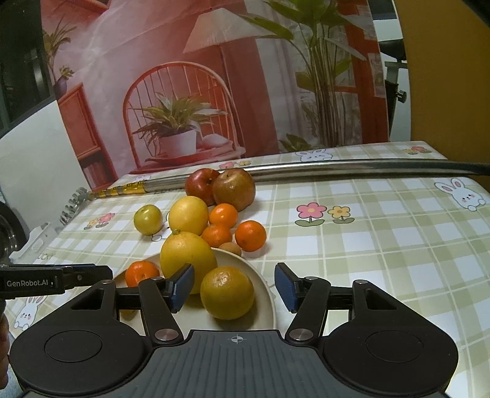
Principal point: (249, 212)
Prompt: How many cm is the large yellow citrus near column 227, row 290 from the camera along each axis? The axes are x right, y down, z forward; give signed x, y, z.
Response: (-0.7, 5.8, 17.3)

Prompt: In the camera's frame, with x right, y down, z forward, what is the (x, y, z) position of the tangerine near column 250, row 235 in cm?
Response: (1.7, 2.1, 25.3)

